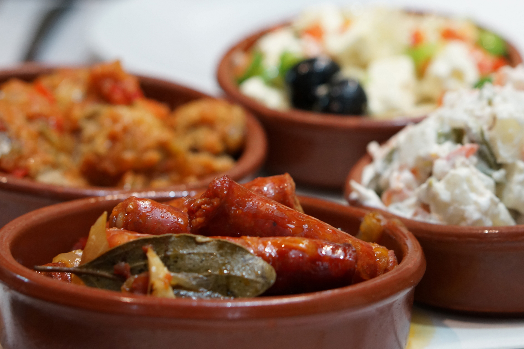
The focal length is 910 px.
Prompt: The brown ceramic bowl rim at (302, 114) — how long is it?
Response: 12.4cm

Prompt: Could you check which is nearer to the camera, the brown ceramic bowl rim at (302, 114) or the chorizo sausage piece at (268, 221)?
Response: the chorizo sausage piece

